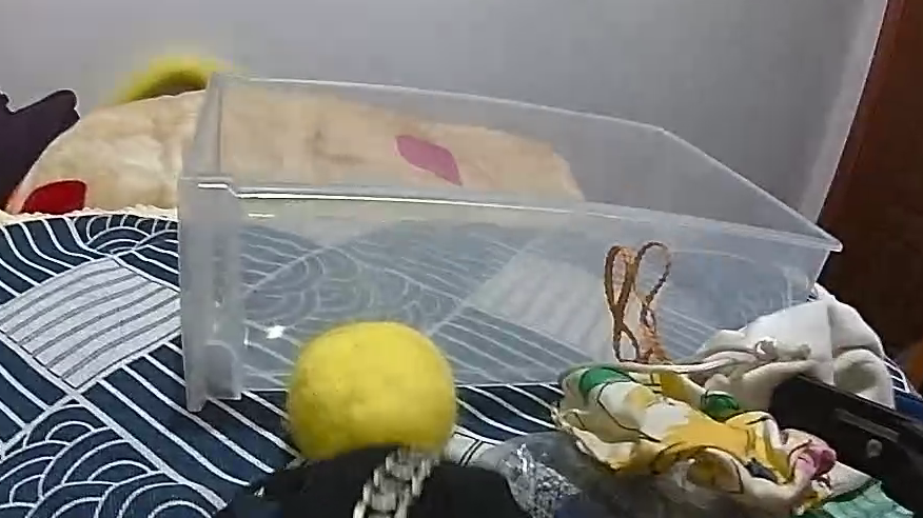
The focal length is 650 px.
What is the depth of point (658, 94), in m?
1.69
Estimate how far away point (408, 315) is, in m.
0.20
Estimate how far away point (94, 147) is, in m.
0.59
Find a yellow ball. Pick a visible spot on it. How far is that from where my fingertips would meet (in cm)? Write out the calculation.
Where the fingertips would meet: at (418, 516), depth ≈ 13.1 cm
Yellow ball: at (368, 382), depth ≈ 16.8 cm
Forward = object depth − fingertip depth = 16.8 − 13.1 = 3.7 cm
Right of the fingertips ≈ -1.3 cm
Down from the fingertips ≈ -2.6 cm
Total distance = √(forward² + right² + down²) = √(3.7² + (-1.3)² + (-2.6)²) = 4.7 cm
